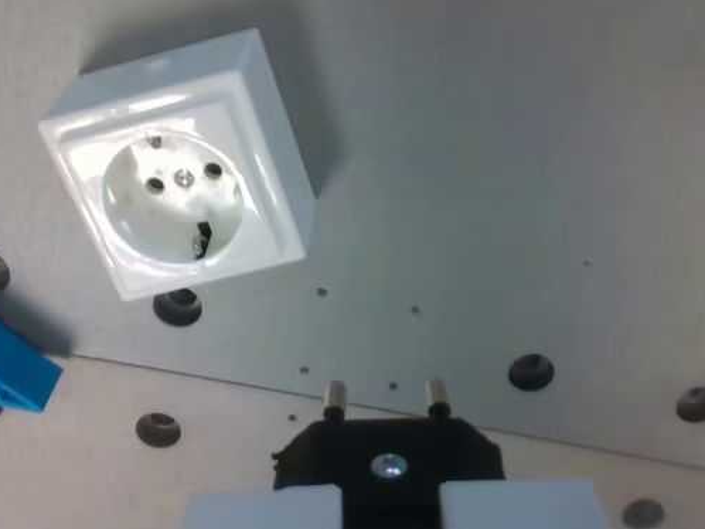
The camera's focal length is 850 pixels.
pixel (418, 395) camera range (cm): 34.4
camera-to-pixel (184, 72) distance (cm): 25.1
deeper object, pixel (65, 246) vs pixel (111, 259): pixel (65, 246)
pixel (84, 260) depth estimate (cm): 31.8
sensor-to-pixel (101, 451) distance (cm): 35.9
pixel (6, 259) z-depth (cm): 31.8
